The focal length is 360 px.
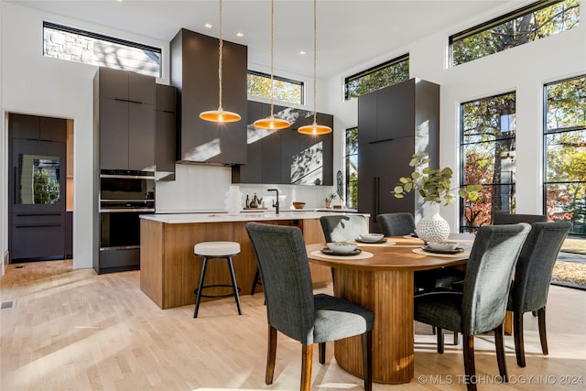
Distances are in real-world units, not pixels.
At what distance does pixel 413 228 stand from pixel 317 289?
136 centimetres

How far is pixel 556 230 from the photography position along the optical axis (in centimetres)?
220

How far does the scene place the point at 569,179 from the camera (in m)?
4.24

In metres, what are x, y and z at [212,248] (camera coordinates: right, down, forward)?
(-0.73, 0.48, 3.29)

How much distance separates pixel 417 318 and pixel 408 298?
0.16 m

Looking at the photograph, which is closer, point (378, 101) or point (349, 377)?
point (349, 377)

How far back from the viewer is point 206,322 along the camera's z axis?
3080 mm

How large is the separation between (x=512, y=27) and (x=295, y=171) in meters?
4.06

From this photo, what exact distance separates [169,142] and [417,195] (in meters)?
3.83

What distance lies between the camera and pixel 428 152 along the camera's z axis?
545 centimetres

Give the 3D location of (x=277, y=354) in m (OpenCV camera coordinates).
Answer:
(-0.10, 1.08, 2.46)

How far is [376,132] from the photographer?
5906mm

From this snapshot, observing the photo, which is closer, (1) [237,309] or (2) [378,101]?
(1) [237,309]

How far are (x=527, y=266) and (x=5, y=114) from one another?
247 inches

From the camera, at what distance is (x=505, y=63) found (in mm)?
4848

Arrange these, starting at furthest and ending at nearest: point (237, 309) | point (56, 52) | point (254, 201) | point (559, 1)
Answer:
point (254, 201) > point (56, 52) > point (559, 1) > point (237, 309)

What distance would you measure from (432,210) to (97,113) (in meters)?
4.70

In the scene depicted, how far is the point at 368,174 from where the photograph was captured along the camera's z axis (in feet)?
19.8

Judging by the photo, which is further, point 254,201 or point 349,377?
point 254,201

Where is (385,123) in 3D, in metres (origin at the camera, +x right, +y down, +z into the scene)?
(1.46, -1.15, 5.74)

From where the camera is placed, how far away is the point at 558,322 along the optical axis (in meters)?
3.11

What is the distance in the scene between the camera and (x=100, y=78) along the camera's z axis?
4965mm

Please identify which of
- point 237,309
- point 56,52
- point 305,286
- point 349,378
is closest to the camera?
point 305,286
